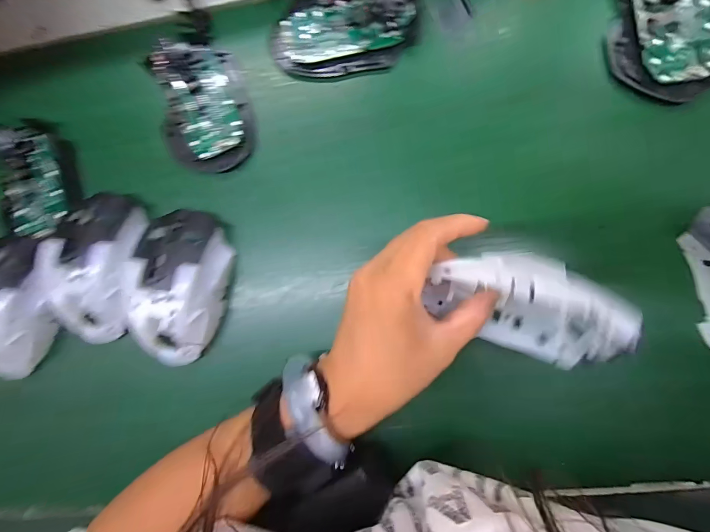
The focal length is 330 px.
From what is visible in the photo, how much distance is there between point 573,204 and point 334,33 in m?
0.238

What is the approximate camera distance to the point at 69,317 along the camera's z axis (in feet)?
0.808

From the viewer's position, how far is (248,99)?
260mm

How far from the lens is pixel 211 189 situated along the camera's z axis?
0.847ft

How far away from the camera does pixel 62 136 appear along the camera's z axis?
0.939ft

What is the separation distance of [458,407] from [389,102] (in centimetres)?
24.4

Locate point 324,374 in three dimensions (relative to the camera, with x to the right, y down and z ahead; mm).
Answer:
(-18, 65, 196)

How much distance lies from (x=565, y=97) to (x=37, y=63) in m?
0.474

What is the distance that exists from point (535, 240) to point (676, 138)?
4.35 inches

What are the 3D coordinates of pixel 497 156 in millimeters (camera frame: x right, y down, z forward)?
(126, -97, 290)

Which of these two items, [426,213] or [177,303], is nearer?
[177,303]

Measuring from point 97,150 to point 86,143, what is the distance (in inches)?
0.44

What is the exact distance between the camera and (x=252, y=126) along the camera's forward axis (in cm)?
25.9

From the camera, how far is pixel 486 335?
0.211 metres

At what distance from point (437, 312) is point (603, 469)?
0.177 metres

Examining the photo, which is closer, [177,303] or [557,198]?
[177,303]

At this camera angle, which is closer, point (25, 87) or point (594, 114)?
point (594, 114)

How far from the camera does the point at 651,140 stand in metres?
0.236

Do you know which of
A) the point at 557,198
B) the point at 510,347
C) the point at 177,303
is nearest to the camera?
the point at 510,347

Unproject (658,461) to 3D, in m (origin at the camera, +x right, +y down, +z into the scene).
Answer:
(0.223, 0.143, 0.240)

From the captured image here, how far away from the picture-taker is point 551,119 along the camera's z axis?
267 mm

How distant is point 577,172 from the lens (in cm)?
26.9

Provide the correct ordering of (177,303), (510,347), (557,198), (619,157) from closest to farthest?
(510,347)
(177,303)
(619,157)
(557,198)
